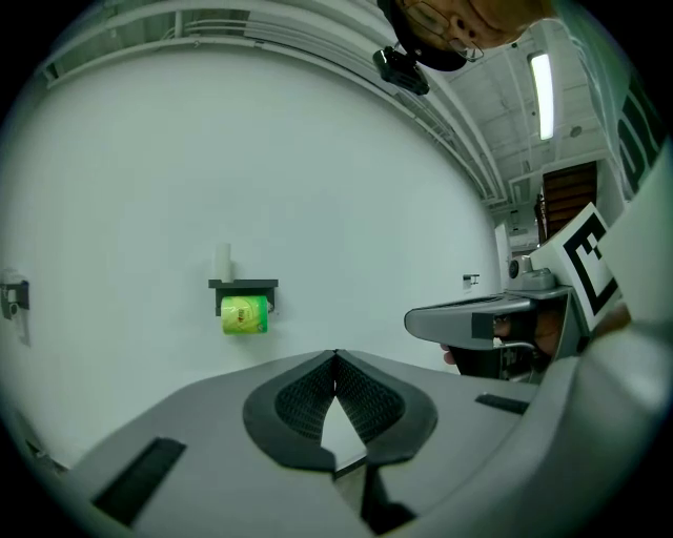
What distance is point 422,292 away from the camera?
2.817ft

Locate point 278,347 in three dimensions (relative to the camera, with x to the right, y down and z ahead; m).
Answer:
(-0.189, 0.248, 0.454)

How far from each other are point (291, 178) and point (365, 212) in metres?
0.34

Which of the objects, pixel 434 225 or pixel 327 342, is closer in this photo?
pixel 327 342

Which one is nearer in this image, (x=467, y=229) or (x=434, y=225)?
(x=434, y=225)

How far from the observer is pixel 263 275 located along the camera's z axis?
0.45 meters

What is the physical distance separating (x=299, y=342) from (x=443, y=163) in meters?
2.08

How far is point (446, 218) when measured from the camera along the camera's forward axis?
1152mm

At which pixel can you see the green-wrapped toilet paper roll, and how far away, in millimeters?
(244, 315), 316 millimeters

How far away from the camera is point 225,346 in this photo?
377mm

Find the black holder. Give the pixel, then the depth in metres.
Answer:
(244, 283), 0.347 metres

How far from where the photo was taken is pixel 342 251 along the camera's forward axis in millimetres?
599

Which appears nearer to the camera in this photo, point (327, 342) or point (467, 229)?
point (327, 342)

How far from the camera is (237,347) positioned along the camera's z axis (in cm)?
39.3

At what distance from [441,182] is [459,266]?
0.79m

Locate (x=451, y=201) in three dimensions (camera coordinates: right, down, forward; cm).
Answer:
(111.3, -66.7, 129.4)

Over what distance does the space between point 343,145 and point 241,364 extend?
0.98 m

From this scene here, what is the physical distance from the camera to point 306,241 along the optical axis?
0.53 meters

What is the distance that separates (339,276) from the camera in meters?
0.58
